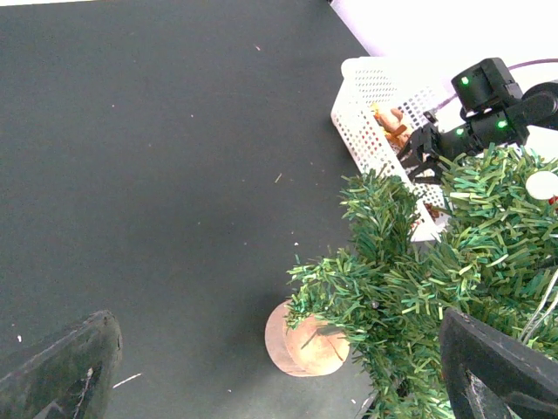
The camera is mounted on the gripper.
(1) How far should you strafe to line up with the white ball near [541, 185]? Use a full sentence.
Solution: The horizontal offset in the image from the tool tip to the white ball near [541, 185] is 0.140 metres to the right.
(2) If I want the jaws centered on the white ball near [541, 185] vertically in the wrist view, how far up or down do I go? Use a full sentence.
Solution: In the gripper's frame, the white ball near [541, 185] sits relative to its pointing line, up or down, at 0.005 metres up.
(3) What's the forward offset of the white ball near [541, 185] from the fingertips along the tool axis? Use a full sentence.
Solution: In the pointing direction, the distance still to close between the jaws and the white ball near [541, 185] is 0.102 metres.
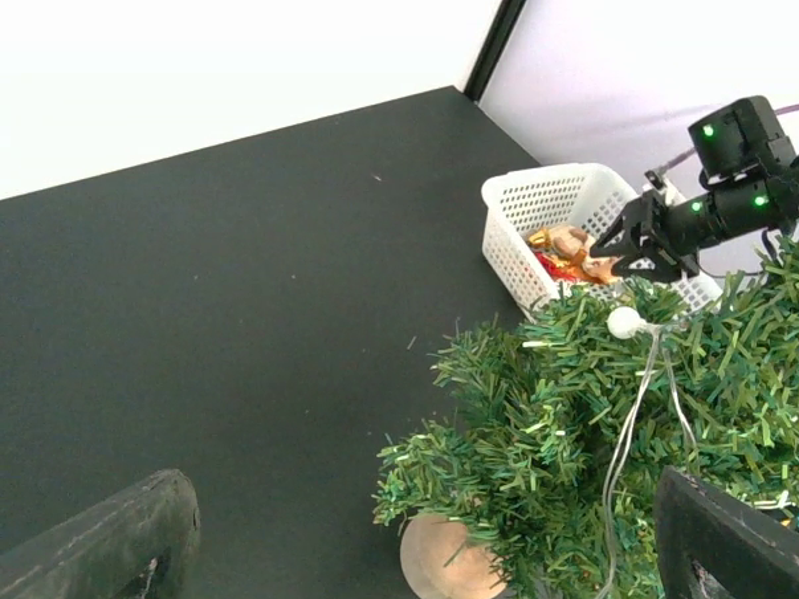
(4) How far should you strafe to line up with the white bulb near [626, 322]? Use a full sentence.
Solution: The horizontal offset in the image from the tool tip to the white bulb near [626, 322] is 0.092 metres to the right.
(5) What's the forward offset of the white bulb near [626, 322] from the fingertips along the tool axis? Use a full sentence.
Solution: In the pointing direction, the distance still to close between the jaws and the white bulb near [626, 322] is 0.152 metres.
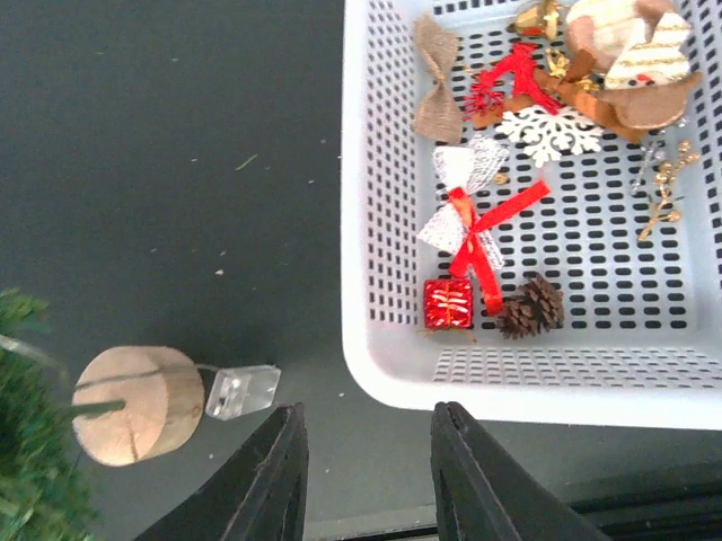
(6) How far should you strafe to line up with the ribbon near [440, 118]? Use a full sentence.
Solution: The horizontal offset in the image from the tool tip to the ribbon near [440, 118] is 0.059 metres to the right.
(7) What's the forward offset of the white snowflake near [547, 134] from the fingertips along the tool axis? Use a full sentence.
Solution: In the pointing direction, the distance still to close between the jaws and the white snowflake near [547, 134] is 0.287 metres.
